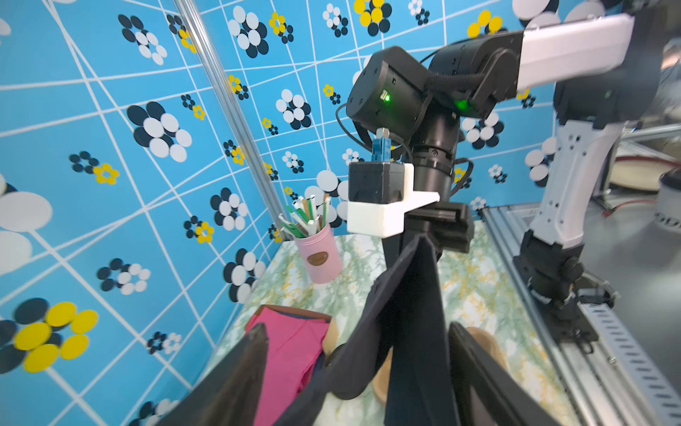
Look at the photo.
Q: Which one is closer to the lens, the surface at (506,290) or the surface at (424,149), in this image?
[a] the surface at (506,290) [b] the surface at (424,149)
A: [b]
Q: camera to the surface at (198,93) distance pls
[a] 1.400 m [b] 0.672 m
A: [b]
Q: Could you estimate how much farther the surface at (132,105) is from the camera than the surface at (588,156)?
[a] 0.151 m [b] 0.086 m
A: [a]
Q: From the camera, how far is the surface at (167,77)?
[a] 0.188 m [b] 0.587 m [c] 0.332 m [d] 1.036 m
A: [b]
Q: What is the depth value of the surface at (431,75)?
[a] 0.120 m [b] 0.234 m
A: [b]
Q: how far away is the surface at (588,156) from the surface at (132,105)
[a] 3.444 m [b] 0.838 m [c] 1.699 m
A: [b]
